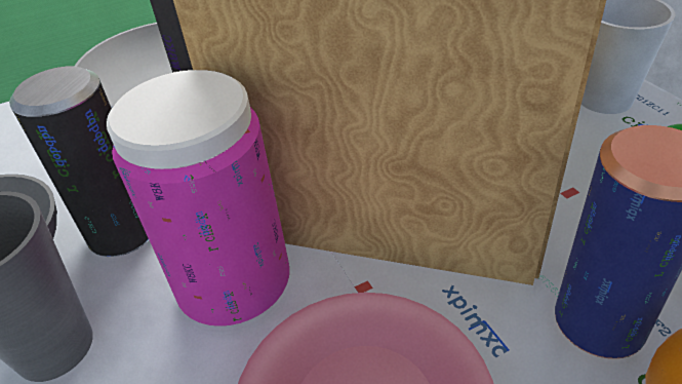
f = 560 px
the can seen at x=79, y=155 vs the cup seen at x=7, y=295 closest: the cup
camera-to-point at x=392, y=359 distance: 333 mm
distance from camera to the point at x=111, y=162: 368 mm
